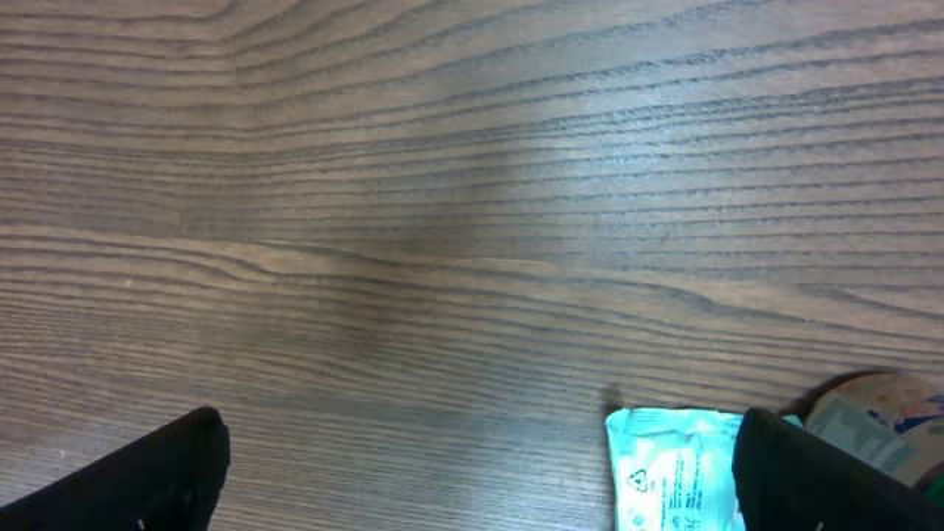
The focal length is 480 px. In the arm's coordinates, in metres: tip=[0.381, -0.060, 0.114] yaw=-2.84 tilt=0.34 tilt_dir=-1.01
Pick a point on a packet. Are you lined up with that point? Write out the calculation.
Packet: at (670, 443)
Where the gripper would land: (495, 308)
Gap right in the picture ~ 0.077 m
Gap up in the picture ~ -0.053 m
Picture right, in the arm's axes = (cos(yaw), sin(yaw)) = (cos(-2.84), sin(-2.84)) = (-0.955, -0.297)
Picture up, in the arm's axes = (-sin(yaw), cos(yaw)) = (0.297, -0.955)
Move = gap right * picture right + gap up * picture up = 0.077 * (-0.955, -0.297) + (-0.053) * (0.297, -0.955) = (-0.089, 0.028) m
Goal = tip + move = (0.381, -0.060) + (-0.089, 0.028) = (0.292, -0.032) m
Distance to move = sqrt((-0.089)**2 + 0.028**2) = 0.093 m
Lined up (within 0.02 m)? 0.093 >= 0.02, so no
